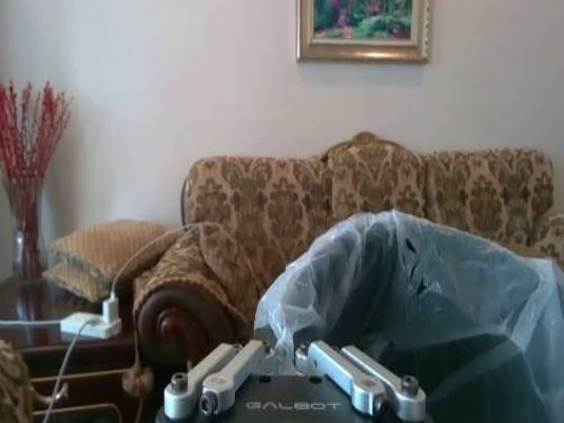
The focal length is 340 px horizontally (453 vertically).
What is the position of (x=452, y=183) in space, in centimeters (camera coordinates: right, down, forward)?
(94.5, -11.8, 194.3)

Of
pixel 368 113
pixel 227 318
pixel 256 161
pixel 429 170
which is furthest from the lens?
pixel 368 113

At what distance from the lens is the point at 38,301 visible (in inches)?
55.33

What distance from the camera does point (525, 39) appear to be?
229.5 cm

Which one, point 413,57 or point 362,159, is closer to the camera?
point 362,159

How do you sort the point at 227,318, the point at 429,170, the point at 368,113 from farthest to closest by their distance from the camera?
the point at 368,113 > the point at 429,170 > the point at 227,318

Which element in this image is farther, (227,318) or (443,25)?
(443,25)

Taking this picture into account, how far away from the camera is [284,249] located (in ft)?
5.709

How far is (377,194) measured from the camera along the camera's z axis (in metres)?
1.864

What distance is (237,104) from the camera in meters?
2.002

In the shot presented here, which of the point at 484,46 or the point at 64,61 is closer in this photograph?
the point at 64,61

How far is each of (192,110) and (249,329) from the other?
1124 mm

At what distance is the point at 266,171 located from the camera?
1774 millimetres

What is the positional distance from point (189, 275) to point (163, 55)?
117.8 centimetres

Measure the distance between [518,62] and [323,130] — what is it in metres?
1.343

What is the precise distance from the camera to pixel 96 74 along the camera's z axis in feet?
6.053

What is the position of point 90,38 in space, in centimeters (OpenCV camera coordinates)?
(-105.6, -71.2, 182.5)

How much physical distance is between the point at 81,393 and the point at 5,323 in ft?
1.254

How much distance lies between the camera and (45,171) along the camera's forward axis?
5.588ft

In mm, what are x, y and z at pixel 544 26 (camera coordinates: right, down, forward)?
(1696, -894, 2310)

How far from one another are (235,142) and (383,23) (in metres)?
1.051

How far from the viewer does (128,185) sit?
191.3 cm

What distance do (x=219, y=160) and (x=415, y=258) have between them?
1548mm
